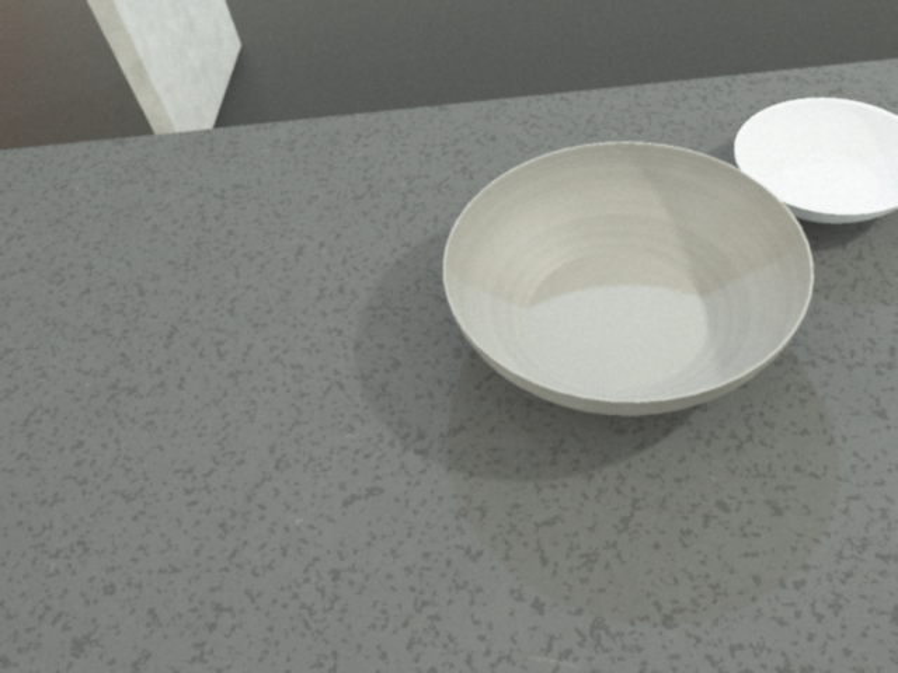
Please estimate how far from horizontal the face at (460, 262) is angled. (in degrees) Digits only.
64
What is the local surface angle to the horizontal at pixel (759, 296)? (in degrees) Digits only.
43
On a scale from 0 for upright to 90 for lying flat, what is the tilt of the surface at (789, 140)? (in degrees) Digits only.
48
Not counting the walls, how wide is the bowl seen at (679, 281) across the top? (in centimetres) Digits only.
17.7
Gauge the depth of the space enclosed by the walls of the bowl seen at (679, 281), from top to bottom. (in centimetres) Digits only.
4.8
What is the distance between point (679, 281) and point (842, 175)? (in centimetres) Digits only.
13.1
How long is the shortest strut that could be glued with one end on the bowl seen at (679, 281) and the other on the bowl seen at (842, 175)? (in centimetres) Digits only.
2.2
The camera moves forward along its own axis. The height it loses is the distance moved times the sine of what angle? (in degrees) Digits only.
50
